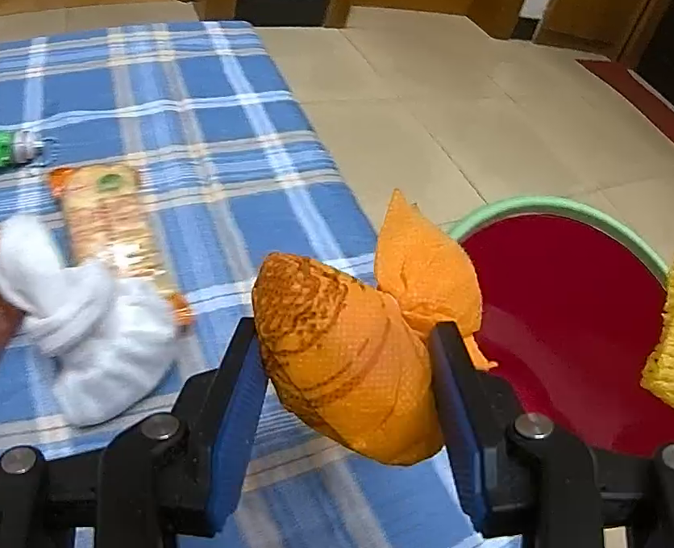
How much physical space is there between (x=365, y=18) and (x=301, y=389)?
2005 millimetres

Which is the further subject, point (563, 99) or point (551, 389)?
point (563, 99)

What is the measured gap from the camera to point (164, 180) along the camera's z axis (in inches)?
10.50

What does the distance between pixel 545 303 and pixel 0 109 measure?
0.471m

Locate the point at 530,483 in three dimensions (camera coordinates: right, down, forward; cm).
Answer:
(3.0, 3.4, 7.0)

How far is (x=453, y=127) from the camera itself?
1.434 meters

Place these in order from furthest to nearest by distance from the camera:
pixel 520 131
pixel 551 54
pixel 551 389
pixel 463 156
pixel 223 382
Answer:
pixel 551 54 > pixel 520 131 > pixel 463 156 > pixel 551 389 > pixel 223 382

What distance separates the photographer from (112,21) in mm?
1417

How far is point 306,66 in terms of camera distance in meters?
1.459

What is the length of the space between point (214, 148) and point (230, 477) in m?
0.245

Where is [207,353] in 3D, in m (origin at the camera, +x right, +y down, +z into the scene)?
(-0.057, 0.036, 0.213)

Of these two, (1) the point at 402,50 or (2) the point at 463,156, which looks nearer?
(2) the point at 463,156

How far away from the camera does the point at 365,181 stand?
118.6cm

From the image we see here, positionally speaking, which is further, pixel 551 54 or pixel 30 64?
pixel 551 54

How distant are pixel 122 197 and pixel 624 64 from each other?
3.064 m

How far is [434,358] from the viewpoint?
0.108 meters

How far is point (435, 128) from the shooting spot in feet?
4.600

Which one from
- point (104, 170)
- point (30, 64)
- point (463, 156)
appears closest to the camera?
point (104, 170)

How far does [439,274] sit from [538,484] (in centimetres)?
7.2

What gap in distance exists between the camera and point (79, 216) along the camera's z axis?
0.701 feet

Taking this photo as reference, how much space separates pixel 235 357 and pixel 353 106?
1.374 metres

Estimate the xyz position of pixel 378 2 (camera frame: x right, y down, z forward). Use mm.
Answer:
(173, -1152, 1883)

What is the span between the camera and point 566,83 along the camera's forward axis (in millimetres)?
1936
